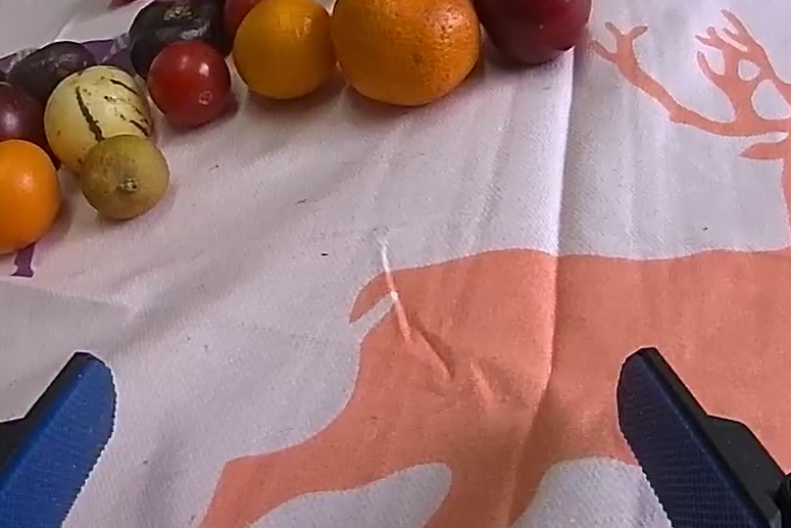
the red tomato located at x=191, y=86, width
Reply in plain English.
About 2.9 centimeters across.
